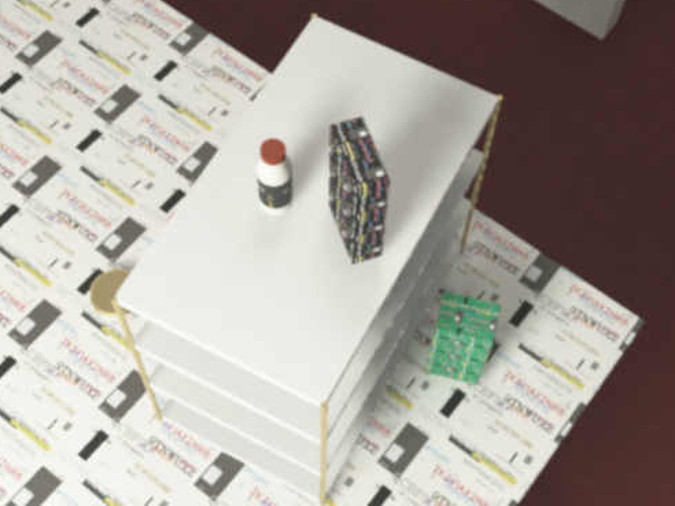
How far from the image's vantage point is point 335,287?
130.3cm

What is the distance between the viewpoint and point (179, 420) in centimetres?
165.9

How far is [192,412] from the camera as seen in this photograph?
1.666 metres

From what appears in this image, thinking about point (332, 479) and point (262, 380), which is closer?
point (262, 380)

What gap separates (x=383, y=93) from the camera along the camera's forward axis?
1436 millimetres

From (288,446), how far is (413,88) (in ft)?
1.697

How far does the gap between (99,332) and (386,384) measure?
1.520 feet

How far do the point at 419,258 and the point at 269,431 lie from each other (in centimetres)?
31.6

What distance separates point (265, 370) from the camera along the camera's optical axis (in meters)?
1.252

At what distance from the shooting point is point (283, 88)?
143.7 cm

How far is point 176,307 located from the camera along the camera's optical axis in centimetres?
128.7

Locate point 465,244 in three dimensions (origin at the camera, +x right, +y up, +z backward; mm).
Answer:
(217, 14, -1826)

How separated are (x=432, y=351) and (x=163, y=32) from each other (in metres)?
0.825

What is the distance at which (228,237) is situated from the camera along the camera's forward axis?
1332 mm

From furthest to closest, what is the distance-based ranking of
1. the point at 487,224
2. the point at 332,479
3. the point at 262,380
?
the point at 487,224
the point at 332,479
the point at 262,380

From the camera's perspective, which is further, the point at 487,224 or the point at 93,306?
the point at 487,224

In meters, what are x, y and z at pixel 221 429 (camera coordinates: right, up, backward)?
(-0.175, -0.267, -1.653)
